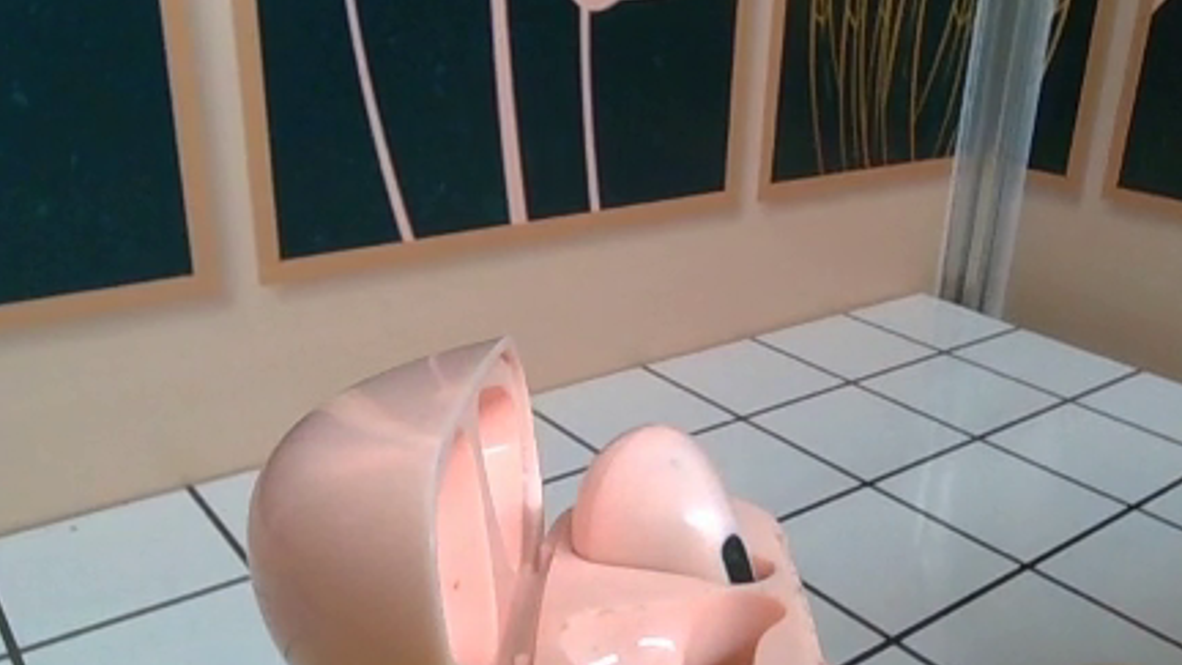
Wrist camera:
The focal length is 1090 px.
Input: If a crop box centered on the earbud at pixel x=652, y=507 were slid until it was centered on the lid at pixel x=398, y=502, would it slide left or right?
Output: left
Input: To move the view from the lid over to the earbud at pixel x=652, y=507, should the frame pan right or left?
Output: right
